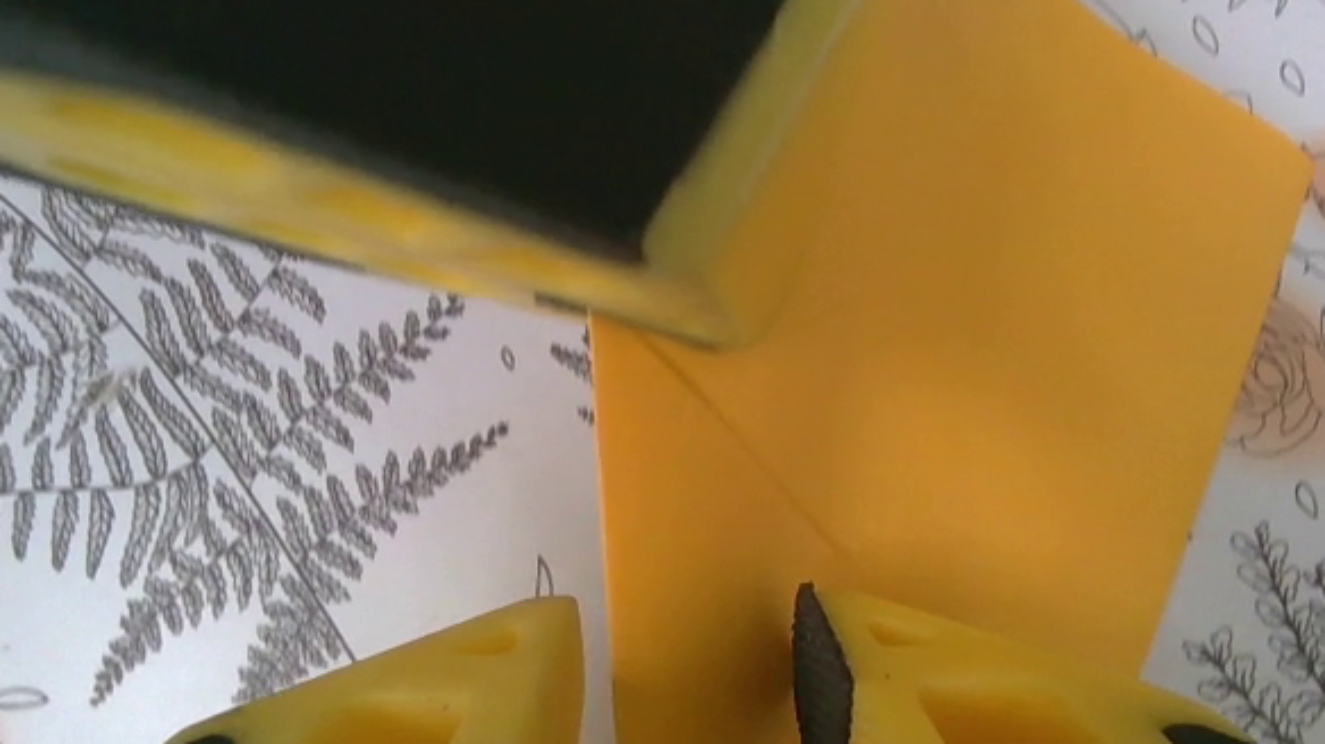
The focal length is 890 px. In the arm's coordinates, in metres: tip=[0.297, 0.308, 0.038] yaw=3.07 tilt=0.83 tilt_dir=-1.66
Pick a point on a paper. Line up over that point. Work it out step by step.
Paper: pixel (997, 298)
Where the gripper would land: (693, 638)
Error right in the image ≈ 0.045 m
Error up in the image ≈ 0.045 m
Image right, in the arm's axes = (cos(yaw), sin(yaw)) = (cos(3.07), sin(3.07)) = (-0.997, 0.072)
Image up, in the arm's axes = (-sin(yaw), cos(yaw)) = (-0.072, -0.997)
Move = error right × image right + error up × image up = 0.045 × (-0.997, 0.072) + 0.045 × (-0.072, -0.997) = (-0.048, -0.042) m
Target = tip + move = (0.297, 0.308) + (-0.048, -0.042) = (0.249, 0.266) m
Distance to move = √((-0.048)² + (-0.042)²) = 0.064 m
Lined up before moving (within 0.02 m)? 0.064 ≥ 0.02, so no
